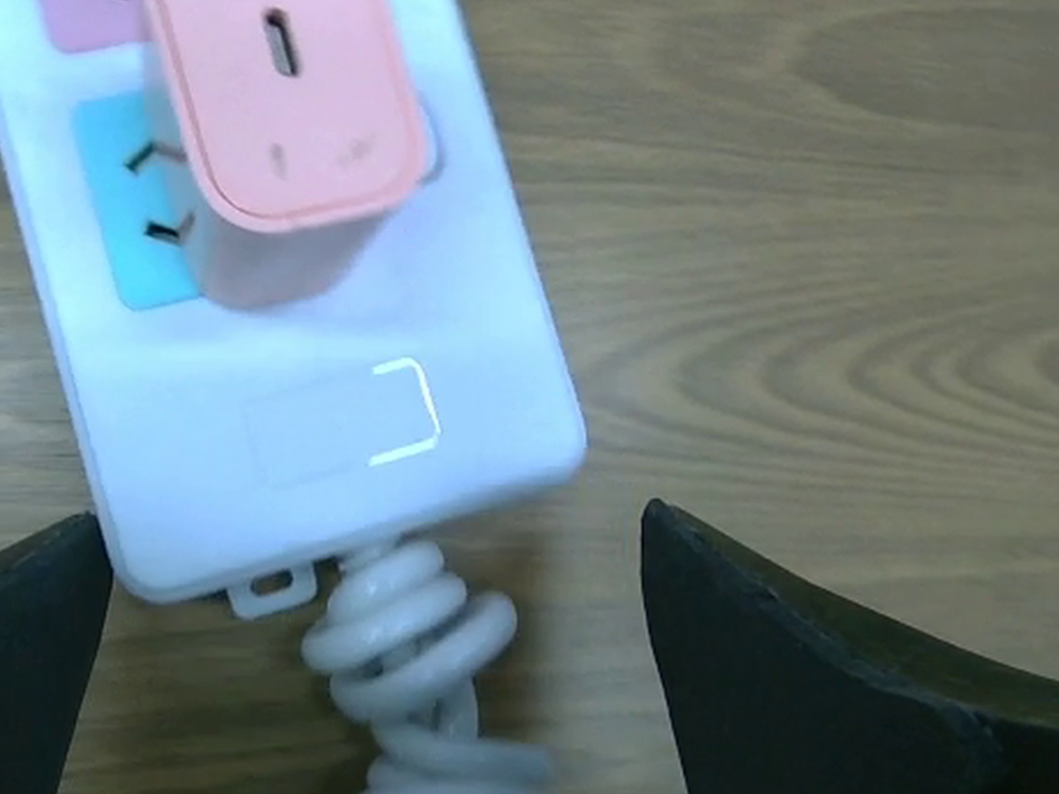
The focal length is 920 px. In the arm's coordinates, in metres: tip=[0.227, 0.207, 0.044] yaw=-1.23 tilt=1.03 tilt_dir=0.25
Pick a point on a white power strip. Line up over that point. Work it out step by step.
White power strip: pixel (259, 444)
Spot straight below the gripper: (374, 535)
Gap right in the picture ≈ -0.019 m
Gap up in the picture ≈ 0.013 m
Picture right, in the arm's axes = (cos(yaw), sin(yaw)) = (cos(-1.23), sin(-1.23)) = (0.334, -0.942)
Picture up, in the arm's axes = (-sin(yaw), cos(yaw)) = (0.942, 0.334)
Move = gap right * picture right + gap up * picture up = -0.019 * (0.334, -0.942) + 0.013 * (0.942, 0.334) = (0.006, 0.022) m
Goal = tip + move = (0.227, 0.207) + (0.006, 0.022) = (0.233, 0.229) m
Length of the move = sqrt(0.006^2 + 0.022^2) = 0.023 m
Lined up to begin with (within 0.02 m)? 0.023 >= 0.02, so no
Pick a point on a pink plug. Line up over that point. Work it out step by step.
Pink plug: pixel (280, 75)
Spot straight below the gripper: (374, 535)
Gap right in the picture ≈ -0.016 m
Gap up in the picture ≈ 0.049 m
Picture right, in the arm's axes = (cos(yaw), sin(yaw)) = (cos(-1.23), sin(-1.23)) = (0.334, -0.942)
Picture up, in the arm's axes = (-sin(yaw), cos(yaw)) = (0.942, 0.334)
Move = gap right * picture right + gap up * picture up = -0.016 * (0.334, -0.942) + 0.049 * (0.942, 0.334) = (0.041, 0.031) m
Goal = tip + move = (0.227, 0.207) + (0.041, 0.031) = (0.268, 0.238) m
Length of the move = sqrt(0.041^2 + 0.031^2) = 0.051 m
Lined up to begin with (within 0.02 m)? 0.051 >= 0.02, so no
